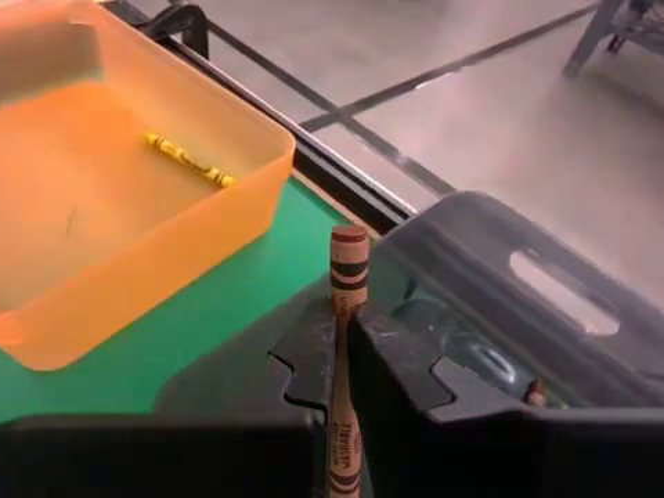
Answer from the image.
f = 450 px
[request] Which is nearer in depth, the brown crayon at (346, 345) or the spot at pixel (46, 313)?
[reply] The brown crayon at (346, 345) is closest.
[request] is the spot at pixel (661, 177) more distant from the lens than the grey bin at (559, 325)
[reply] Yes.
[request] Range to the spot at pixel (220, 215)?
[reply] About 24.0 centimetres.
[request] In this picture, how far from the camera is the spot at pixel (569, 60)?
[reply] It's roughly 257.0 centimetres from the lens.
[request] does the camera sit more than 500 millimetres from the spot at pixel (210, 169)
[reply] No.
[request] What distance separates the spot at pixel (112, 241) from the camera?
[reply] I'd estimate 27.9 centimetres.
